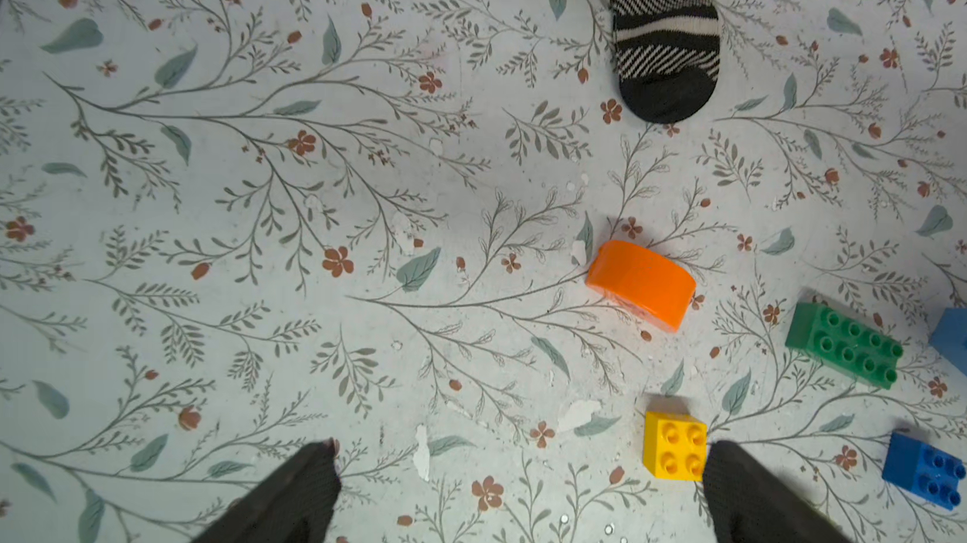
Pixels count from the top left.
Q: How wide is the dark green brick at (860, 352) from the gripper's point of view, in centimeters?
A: I'd put it at 3.2 cm.
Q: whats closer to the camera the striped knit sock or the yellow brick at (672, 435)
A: Going with the yellow brick.
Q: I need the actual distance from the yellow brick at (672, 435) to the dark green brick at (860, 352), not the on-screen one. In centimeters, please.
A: Close to 13.8 cm.
